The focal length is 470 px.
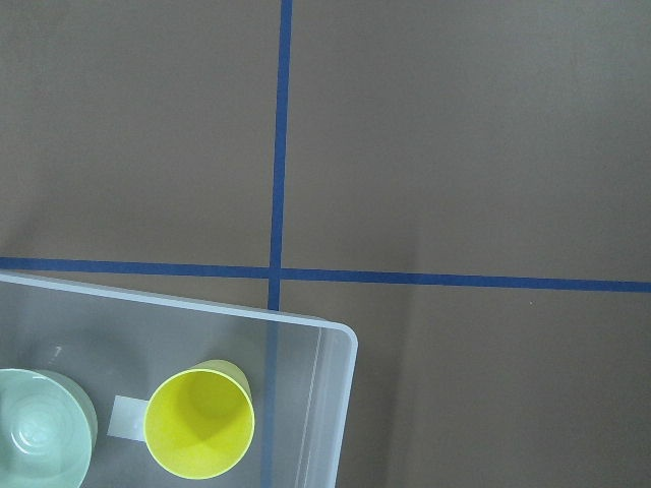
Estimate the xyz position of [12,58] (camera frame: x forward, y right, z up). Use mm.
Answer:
(406, -271, 163)

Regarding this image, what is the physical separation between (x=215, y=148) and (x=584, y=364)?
39.5 centimetres

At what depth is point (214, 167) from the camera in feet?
1.374

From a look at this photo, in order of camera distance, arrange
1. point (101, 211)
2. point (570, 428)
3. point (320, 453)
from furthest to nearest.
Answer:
point (570, 428), point (101, 211), point (320, 453)

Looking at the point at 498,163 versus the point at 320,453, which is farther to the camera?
the point at 498,163

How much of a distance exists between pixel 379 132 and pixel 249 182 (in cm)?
12.7

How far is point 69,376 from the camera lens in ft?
1.327

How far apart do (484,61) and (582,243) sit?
195 millimetres

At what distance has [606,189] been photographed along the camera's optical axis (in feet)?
1.477

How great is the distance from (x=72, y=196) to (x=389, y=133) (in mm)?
284

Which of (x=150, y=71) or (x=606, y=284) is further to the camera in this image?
(x=606, y=284)

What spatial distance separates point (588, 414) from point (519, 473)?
86mm

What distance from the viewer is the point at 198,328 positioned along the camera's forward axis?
414 mm

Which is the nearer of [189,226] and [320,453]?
[320,453]

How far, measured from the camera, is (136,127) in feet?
1.357

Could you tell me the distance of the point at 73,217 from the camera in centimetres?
40.7

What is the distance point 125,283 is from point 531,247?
0.368m

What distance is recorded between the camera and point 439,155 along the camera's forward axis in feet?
1.433

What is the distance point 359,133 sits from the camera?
16.96 inches

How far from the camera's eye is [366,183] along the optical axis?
1.412 ft

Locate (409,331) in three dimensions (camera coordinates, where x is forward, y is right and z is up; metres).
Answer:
(0.430, 0.076, -0.077)

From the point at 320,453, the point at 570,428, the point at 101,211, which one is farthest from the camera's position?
the point at 570,428

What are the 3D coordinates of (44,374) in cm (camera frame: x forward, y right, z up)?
(37.9, -22.6, -10.3)
